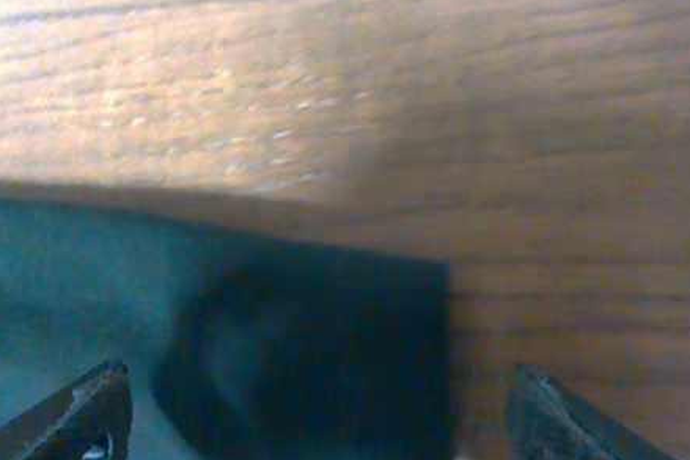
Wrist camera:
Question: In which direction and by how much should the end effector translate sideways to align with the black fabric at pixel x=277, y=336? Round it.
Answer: left by 0.01 metres

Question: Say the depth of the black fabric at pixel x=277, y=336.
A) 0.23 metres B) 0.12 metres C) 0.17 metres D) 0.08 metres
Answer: B

